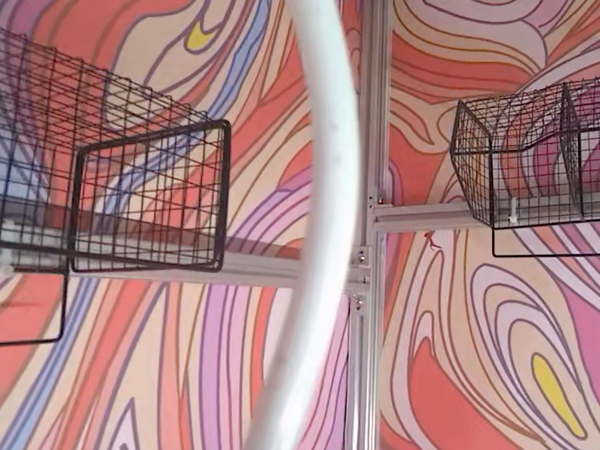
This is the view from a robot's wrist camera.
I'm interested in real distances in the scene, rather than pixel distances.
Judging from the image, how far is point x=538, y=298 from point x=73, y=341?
about 49.3 centimeters
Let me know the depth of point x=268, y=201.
about 66.9 centimeters
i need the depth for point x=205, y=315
about 60.0 centimeters
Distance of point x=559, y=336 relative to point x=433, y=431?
about 20.7 centimeters
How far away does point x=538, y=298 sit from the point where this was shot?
about 64.0 centimeters
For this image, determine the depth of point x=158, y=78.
about 56.1 centimeters
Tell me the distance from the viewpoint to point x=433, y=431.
about 71.4 centimeters
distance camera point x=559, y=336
about 61.9 centimeters
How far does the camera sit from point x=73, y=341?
about 50.1 centimeters
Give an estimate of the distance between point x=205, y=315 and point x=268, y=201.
about 14.3 centimeters
